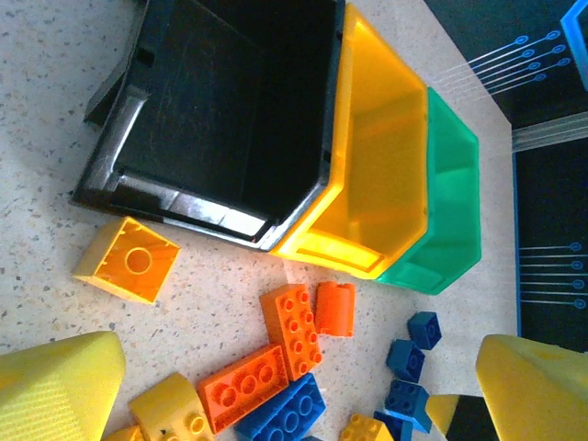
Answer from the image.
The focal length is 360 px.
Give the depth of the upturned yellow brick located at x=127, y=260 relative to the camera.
17.1 centimetres.
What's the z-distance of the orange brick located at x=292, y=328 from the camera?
26.1 centimetres.
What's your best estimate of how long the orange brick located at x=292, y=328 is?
6.6 centimetres.
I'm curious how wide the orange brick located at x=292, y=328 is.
3.5 centimetres.
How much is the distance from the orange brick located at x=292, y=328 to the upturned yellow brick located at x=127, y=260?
13.4 centimetres.
